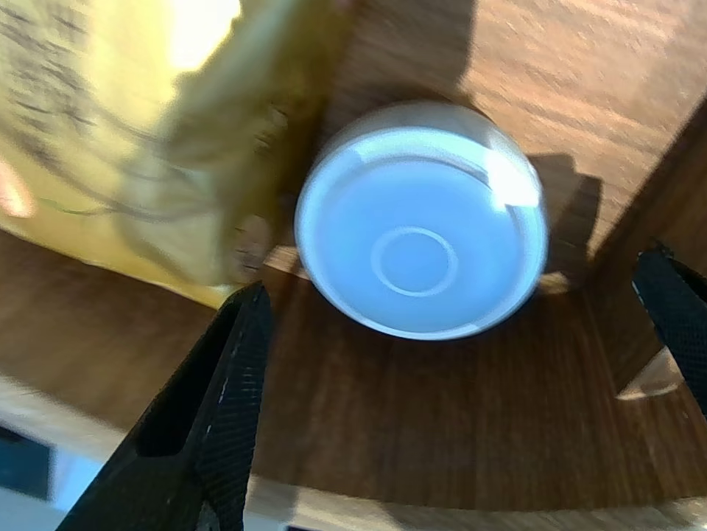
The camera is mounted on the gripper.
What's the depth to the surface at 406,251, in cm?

~15.0 cm

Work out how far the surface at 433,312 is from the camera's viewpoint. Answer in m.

~0.160 m

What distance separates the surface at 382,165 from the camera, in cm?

~13.8 cm

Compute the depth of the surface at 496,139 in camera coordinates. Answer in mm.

~140 mm

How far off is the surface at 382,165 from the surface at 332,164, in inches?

~0.6 in

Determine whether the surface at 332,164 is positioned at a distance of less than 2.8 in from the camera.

no

